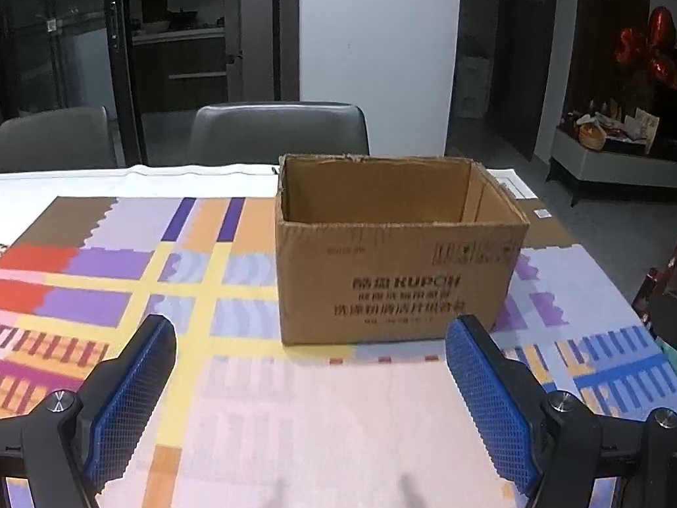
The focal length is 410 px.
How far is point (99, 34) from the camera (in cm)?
144.8
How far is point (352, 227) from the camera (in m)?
0.329
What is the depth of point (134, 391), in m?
0.088
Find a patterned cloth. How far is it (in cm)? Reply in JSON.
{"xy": [66, 291], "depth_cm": 46.3}
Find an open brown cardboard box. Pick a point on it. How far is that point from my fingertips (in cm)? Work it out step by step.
Where the fingertips would meet: pixel (309, 317), depth ≈ 13.1 cm
Open brown cardboard box: pixel (398, 272), depth ≈ 35.3 cm
Forward = object depth - fingertip depth = 35.3 - 13.1 = 22.2 cm
Right of the fingertips ≈ 7.9 cm
Down from the fingertips ≈ 1.9 cm
Total distance = √(forward² + right² + down²) = √(22.2² + 7.9² + 1.9²) = 23.6 cm
